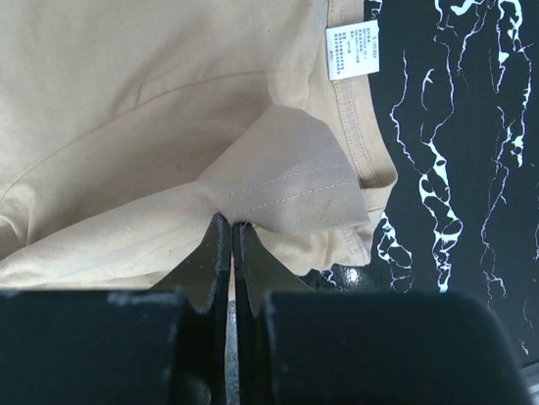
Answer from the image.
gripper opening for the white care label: 31 millimeters
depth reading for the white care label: 229 millimeters
